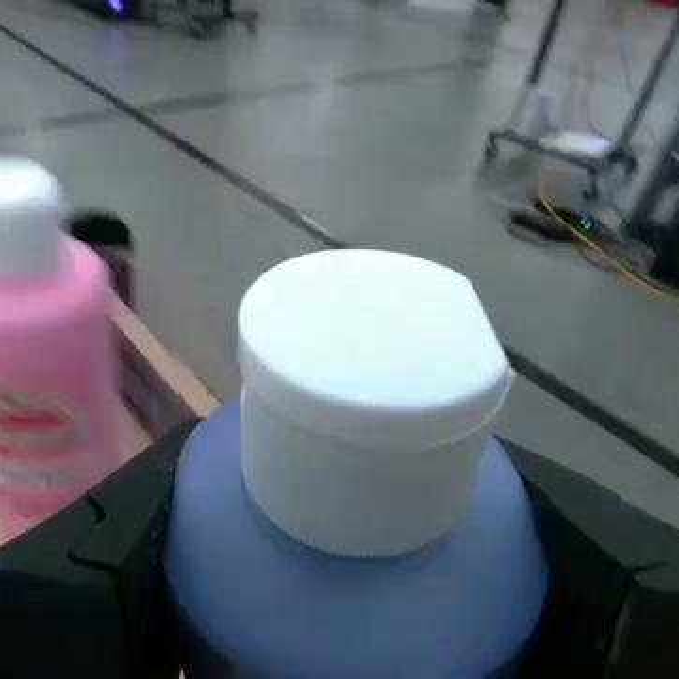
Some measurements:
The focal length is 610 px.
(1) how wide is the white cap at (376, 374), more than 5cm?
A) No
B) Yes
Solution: A
